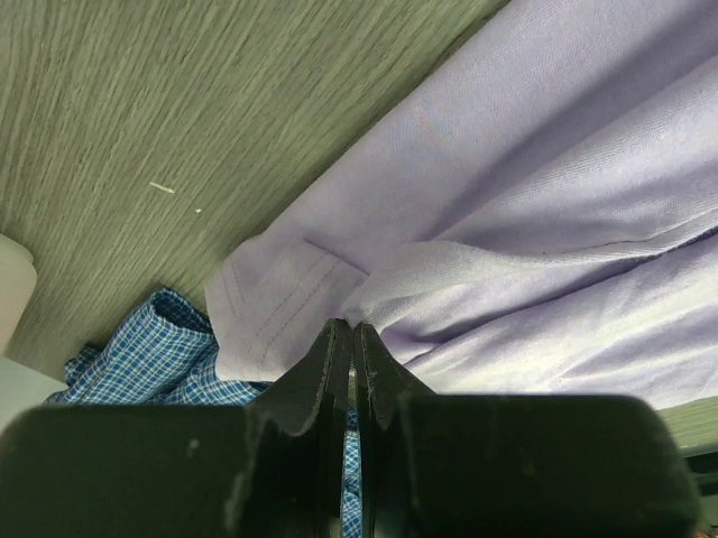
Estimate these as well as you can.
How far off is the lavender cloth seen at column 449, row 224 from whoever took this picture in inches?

Approximately 6.7 in.

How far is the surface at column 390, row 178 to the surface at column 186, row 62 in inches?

Around 3.3 in.

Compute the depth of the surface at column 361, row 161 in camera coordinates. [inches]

About 6.5 in from the camera.

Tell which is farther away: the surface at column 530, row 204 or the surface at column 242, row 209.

The surface at column 242, row 209 is the farther one.

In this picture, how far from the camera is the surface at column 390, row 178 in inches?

Close to 6.6 in.

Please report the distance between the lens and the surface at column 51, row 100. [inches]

The camera is 6.7 in from the surface at column 51, row 100.

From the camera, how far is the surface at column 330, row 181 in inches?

It's about 6.8 in away.

